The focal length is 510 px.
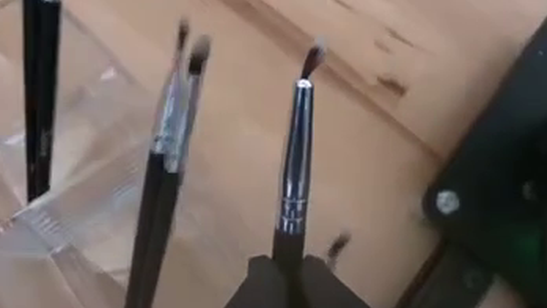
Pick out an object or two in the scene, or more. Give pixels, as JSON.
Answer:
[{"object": "thin brush", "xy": [296, 159]}, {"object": "organiser", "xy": [51, 159]}]

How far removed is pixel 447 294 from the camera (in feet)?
0.72

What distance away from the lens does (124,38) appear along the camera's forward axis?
0.23 meters

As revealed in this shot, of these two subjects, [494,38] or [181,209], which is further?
[494,38]

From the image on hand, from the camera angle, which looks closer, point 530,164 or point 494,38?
point 530,164

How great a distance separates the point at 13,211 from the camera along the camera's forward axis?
211mm

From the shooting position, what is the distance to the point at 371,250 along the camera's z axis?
23.6 centimetres

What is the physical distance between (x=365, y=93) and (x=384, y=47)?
2.6cm

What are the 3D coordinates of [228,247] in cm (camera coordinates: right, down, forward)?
(-2.0, 4.2, 22.5)

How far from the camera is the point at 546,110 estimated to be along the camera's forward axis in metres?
0.23

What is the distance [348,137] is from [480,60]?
8.0cm

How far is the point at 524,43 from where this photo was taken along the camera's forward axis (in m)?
0.27

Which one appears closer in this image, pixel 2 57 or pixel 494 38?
pixel 2 57

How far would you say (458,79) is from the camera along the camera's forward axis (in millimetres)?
261

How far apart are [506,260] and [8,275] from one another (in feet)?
0.70

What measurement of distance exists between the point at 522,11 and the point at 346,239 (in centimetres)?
15.1

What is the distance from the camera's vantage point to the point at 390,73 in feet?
0.84

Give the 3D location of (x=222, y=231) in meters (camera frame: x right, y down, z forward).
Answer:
(-0.023, 0.035, 0.226)
